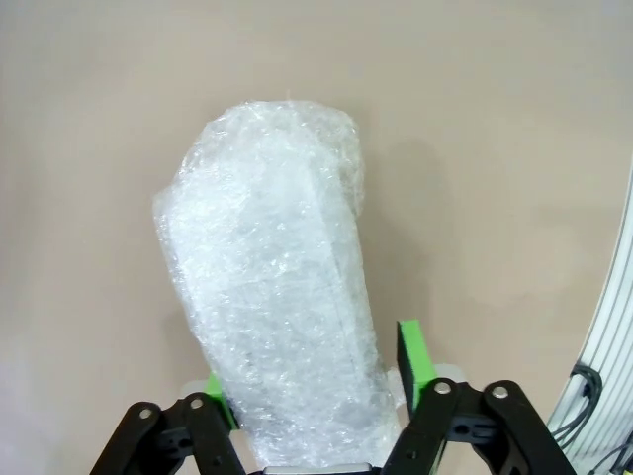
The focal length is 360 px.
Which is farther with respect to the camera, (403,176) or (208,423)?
(403,176)

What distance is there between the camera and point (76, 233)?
0.173 m

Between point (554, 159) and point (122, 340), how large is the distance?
0.280 meters

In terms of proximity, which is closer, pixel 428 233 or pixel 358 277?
pixel 358 277

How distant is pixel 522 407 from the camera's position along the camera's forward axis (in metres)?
0.084

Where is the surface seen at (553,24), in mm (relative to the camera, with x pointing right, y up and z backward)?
(150, 140, -164)

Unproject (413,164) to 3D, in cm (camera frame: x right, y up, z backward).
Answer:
(4.8, 4.0, -17.7)

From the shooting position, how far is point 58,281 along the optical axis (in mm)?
177

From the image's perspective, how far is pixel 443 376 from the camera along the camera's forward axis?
0.347ft

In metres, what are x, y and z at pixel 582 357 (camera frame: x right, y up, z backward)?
(0.342, -0.149, -0.364)

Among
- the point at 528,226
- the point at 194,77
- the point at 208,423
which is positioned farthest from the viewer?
the point at 528,226

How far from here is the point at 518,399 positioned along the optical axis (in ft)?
0.289

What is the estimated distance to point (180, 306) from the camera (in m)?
0.184

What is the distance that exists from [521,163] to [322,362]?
0.159 metres

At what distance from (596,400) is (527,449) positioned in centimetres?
47.3

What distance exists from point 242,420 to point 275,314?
0.135ft

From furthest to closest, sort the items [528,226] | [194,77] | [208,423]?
[528,226] → [194,77] → [208,423]

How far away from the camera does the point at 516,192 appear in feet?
0.599

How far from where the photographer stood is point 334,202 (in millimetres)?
101

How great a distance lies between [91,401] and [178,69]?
21.5 centimetres

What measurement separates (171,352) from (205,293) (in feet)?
0.360

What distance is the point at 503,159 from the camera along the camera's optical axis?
0.179 m

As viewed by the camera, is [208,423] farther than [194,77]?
No
